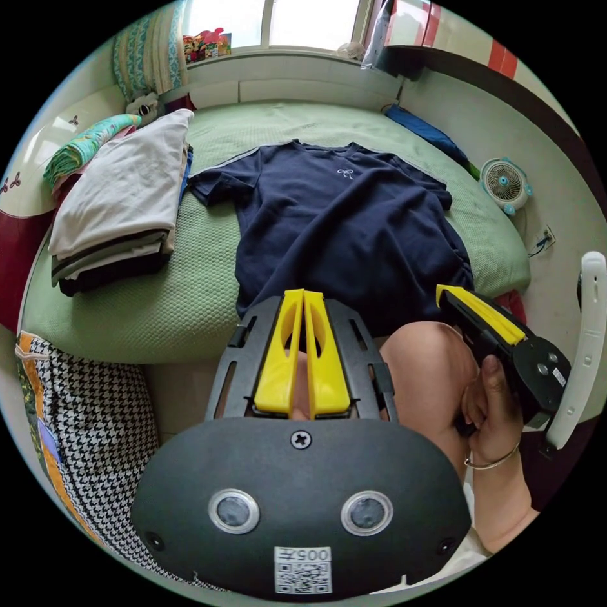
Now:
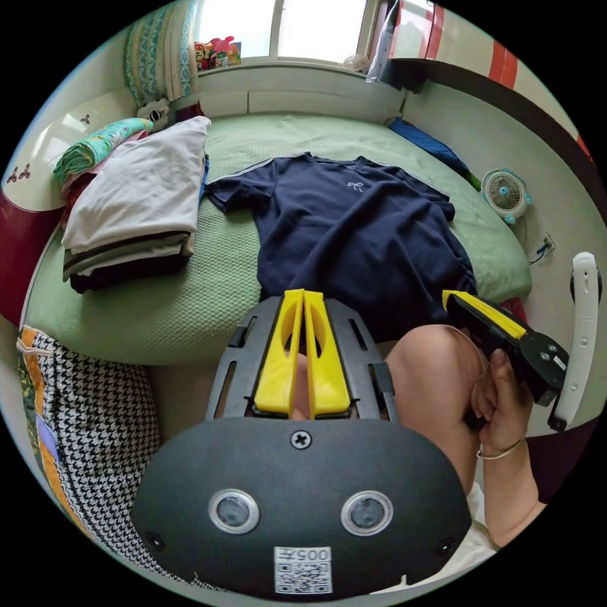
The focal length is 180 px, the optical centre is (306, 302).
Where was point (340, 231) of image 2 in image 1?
[326, 221]
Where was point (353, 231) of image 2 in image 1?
[339, 221]
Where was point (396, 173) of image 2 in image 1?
[390, 159]
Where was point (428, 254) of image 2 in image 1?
[422, 245]
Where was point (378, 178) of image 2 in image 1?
[371, 165]
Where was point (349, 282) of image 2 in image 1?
[334, 277]
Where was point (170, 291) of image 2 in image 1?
[152, 291]
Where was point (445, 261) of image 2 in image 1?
[440, 253]
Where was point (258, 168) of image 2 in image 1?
[243, 158]
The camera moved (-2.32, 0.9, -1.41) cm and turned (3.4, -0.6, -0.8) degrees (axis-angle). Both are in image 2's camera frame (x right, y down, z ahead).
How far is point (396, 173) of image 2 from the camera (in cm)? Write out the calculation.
Same point in image 1: (390, 159)
Lens distortion: too large to triangulate
Depth: about 42.6 cm
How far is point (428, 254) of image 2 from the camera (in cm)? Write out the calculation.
Same point in image 1: (422, 245)
Lens distortion: too large to triangulate
Depth: about 29.7 cm
